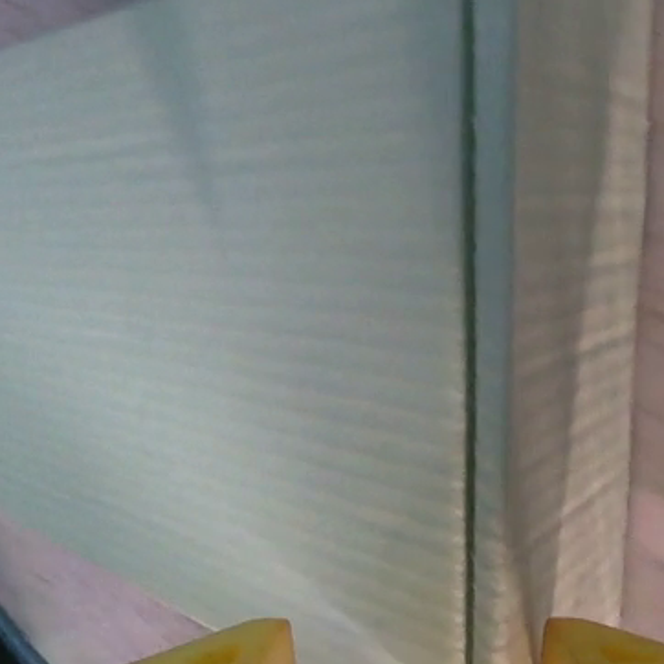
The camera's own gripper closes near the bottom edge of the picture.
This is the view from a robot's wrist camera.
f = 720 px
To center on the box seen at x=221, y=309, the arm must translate left.
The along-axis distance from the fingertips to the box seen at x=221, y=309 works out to 4.3 cm.
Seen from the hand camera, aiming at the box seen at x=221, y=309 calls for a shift up.
